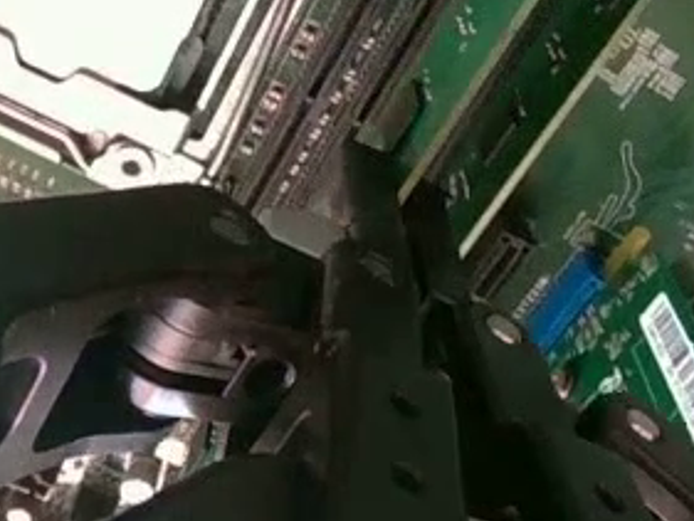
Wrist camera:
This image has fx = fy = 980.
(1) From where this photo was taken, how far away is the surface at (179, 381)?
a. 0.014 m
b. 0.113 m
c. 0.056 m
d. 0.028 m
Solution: b.
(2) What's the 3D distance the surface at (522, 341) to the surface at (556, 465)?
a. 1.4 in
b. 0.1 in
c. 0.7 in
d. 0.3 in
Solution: a.
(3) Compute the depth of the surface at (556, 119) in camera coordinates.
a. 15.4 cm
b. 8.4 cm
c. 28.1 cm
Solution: a.
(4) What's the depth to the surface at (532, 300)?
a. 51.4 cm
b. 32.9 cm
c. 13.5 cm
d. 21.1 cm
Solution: d.
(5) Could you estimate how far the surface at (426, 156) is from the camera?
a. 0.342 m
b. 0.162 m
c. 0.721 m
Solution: b.
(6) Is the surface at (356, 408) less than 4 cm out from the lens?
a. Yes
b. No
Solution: b.
